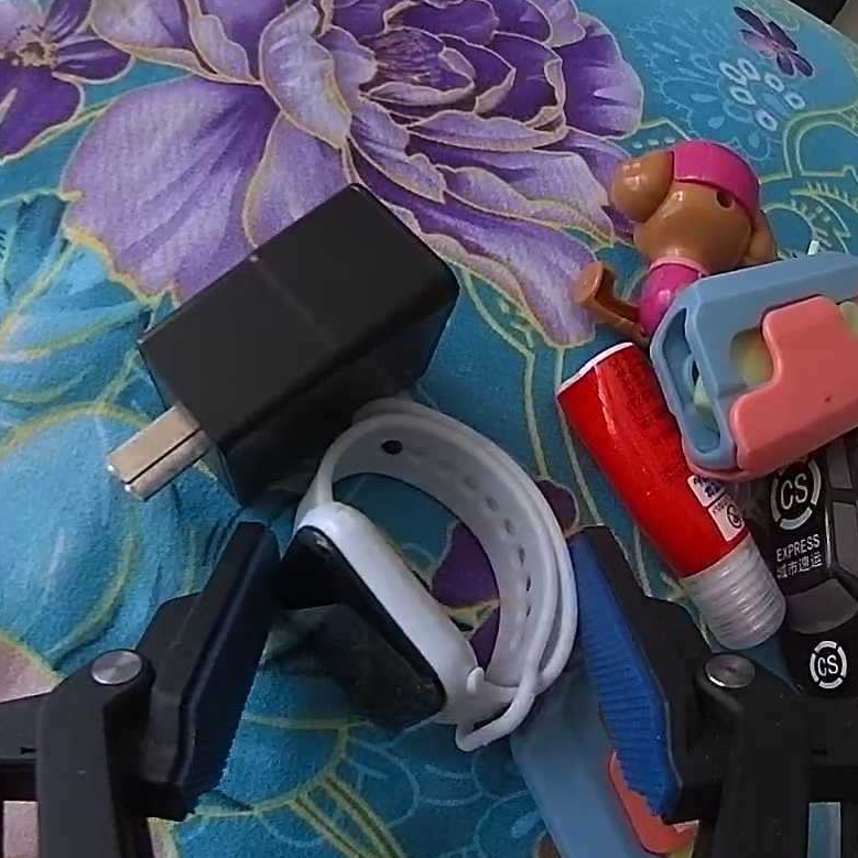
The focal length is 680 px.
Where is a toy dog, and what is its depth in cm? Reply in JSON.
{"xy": [691, 224], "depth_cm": 15.9}
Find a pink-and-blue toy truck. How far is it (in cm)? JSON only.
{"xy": [779, 367], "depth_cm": 12.4}
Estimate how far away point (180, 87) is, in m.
0.177
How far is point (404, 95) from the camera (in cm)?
19.6
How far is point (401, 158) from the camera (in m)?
0.183
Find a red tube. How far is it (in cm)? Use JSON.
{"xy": [669, 488], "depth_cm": 13.5}
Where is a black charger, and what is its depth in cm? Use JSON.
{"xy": [294, 345], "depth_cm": 10.8}
